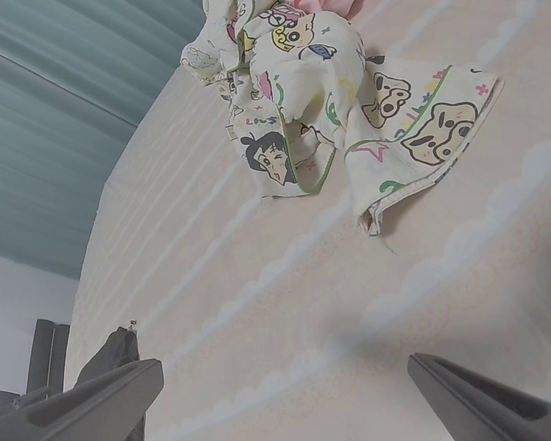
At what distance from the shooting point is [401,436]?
98 mm

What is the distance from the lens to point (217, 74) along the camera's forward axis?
0.346m

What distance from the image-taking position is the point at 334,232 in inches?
6.97

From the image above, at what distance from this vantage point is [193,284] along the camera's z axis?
278 millimetres

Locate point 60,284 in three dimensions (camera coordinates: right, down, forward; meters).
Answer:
(-1.973, 0.566, 2.013)

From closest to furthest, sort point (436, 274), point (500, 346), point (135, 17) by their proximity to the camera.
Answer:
point (500, 346), point (436, 274), point (135, 17)

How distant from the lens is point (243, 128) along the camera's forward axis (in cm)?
20.8

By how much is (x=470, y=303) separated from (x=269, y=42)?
230 mm

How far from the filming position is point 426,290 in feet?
0.397

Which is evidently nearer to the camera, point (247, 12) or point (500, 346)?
point (500, 346)

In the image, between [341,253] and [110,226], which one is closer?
[341,253]

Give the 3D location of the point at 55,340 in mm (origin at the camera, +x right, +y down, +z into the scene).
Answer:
(-1763, 941, 1653)

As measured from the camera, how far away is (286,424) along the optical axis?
0.463ft

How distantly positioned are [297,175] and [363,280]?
86 mm

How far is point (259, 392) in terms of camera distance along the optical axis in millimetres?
165

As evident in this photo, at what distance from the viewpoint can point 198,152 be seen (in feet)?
1.370

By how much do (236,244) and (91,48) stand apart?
162.5 cm

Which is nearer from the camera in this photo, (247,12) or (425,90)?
(425,90)

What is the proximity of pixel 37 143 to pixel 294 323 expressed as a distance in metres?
2.009

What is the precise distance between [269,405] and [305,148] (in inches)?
7.54

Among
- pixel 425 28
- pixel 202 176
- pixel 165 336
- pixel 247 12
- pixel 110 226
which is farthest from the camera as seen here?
pixel 110 226

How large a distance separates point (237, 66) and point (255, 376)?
280mm

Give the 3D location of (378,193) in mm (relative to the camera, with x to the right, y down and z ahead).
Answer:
(53, -14, 133)
